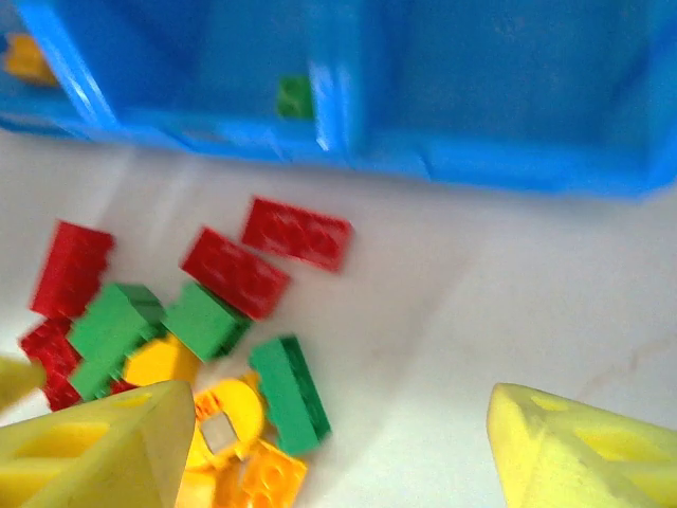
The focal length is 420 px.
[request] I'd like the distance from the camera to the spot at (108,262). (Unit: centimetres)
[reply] 30.2
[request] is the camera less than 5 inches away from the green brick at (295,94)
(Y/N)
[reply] N.
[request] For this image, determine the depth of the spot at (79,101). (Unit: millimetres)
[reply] 238
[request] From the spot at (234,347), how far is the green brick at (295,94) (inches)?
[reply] 6.5
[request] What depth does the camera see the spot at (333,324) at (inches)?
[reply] 10.3
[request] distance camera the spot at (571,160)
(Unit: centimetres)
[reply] 19.4
